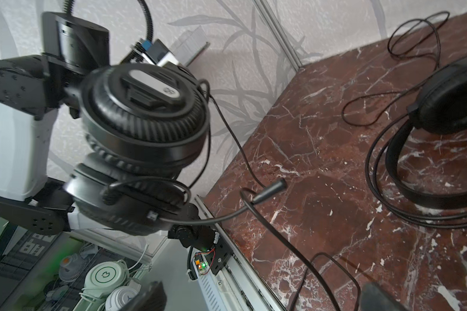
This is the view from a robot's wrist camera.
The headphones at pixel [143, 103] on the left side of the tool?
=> yes
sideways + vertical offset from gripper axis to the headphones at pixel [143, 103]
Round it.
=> 9 cm left, then 7 cm up
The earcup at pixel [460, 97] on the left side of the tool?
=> no
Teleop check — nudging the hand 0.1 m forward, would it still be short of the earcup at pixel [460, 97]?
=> yes
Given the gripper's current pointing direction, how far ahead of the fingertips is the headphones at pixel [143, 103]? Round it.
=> about 10 cm
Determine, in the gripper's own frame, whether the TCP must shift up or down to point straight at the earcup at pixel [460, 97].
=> up
